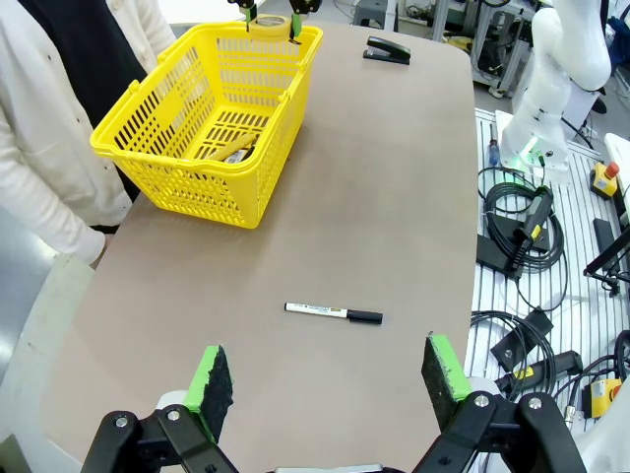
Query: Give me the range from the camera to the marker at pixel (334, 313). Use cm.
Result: 49 cm
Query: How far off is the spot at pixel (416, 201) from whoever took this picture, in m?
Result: 0.59 m
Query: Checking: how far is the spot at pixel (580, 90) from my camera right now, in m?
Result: 1.54 m
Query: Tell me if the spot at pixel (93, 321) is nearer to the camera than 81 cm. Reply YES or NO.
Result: YES
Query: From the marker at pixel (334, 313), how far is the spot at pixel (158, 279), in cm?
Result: 27 cm
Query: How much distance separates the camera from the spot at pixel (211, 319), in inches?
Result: 19 in
